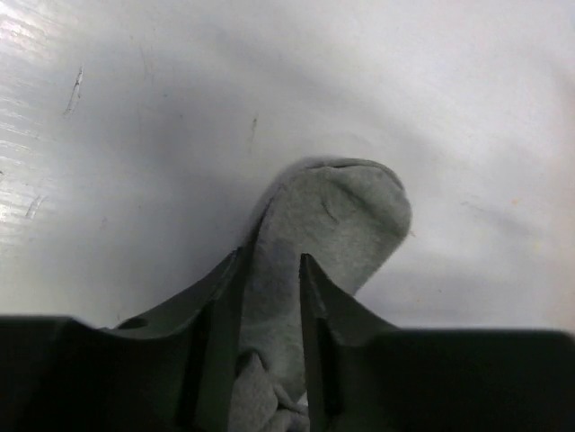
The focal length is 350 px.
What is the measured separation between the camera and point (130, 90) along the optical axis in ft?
0.407

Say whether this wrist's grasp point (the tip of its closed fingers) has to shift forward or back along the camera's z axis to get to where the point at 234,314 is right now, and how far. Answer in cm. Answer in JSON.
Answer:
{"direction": "back", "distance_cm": 3.7}

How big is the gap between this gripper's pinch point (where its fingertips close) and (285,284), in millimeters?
30

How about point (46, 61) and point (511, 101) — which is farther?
point (511, 101)

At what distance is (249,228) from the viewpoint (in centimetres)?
16.5

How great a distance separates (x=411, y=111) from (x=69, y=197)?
16.9 cm

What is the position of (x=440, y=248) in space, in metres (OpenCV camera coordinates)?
(0.107, 0.021, 0.244)

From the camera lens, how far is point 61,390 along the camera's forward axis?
0.111 ft

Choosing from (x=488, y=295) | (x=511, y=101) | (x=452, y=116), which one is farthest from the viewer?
(x=488, y=295)

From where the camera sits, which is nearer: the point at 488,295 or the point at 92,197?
the point at 92,197

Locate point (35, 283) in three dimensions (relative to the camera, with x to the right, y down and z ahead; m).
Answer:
(-0.093, 0.024, 0.129)

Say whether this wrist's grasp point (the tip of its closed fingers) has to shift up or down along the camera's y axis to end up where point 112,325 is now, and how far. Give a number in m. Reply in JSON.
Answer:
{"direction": "down", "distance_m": 0.028}

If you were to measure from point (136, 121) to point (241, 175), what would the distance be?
0.047 metres

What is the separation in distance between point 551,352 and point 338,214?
143mm

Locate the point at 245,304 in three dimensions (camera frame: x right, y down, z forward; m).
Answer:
(-0.019, 0.041, 0.169)

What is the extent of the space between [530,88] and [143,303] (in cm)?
27.4

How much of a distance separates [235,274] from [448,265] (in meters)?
0.194

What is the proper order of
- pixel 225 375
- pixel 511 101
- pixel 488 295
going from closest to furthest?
pixel 225 375 → pixel 511 101 → pixel 488 295

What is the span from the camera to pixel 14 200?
118 mm

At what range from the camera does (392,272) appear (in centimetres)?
22.6

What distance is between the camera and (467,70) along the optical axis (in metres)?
0.202

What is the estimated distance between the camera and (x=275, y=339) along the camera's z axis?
0.591ft

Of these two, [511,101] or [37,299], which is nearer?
[37,299]

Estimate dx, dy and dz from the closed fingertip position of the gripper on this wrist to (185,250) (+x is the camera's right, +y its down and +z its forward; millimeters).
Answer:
(-38, -4, 4)

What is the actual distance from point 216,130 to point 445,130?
14.0 cm

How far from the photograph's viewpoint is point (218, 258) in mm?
163

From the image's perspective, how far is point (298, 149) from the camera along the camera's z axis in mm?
165
